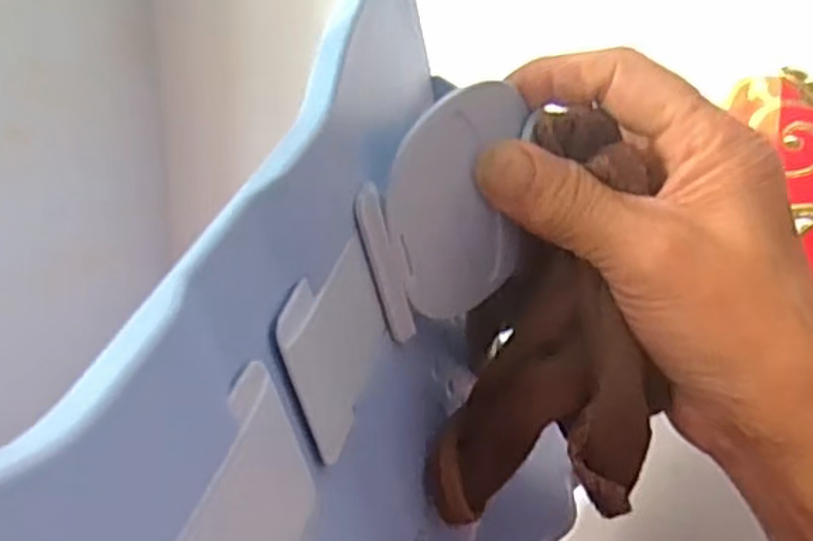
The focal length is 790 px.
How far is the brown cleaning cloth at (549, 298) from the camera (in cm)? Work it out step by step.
Edges: (590, 106), (477, 520)
Actual span ≈ 13.3 cm
Span in pixels = √((590 - 477)² + (520 - 106)²) = 429 px
Depth = focal length · actual span / span in pixels = 790 · 13.3 / 429 = 24.5 cm
